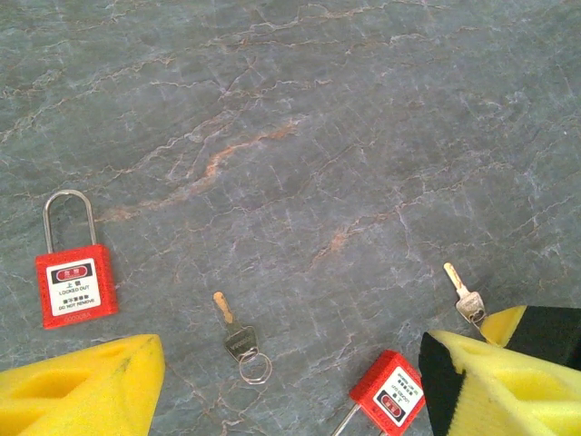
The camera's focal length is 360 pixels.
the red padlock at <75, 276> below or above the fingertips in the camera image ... Above
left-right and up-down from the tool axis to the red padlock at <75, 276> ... Left 13.3 cm; down 5.6 cm
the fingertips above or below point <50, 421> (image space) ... Above
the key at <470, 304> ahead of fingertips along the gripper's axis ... 16.7 cm
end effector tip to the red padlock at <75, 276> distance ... 18.2 cm
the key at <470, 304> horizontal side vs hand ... Right
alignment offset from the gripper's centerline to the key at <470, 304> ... Right 15.0 cm; down 12.1 cm
